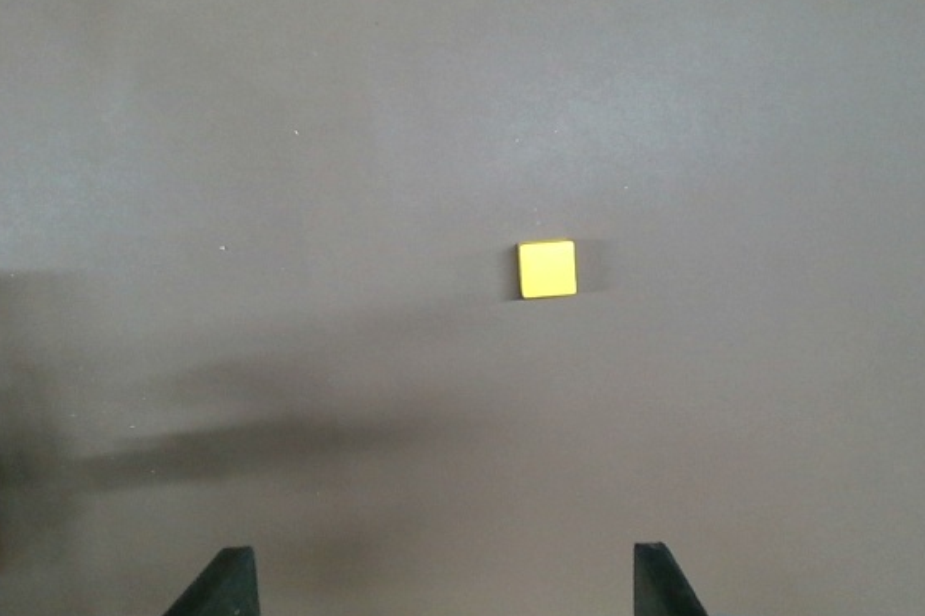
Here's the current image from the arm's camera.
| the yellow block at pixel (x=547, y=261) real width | 0.049m. |
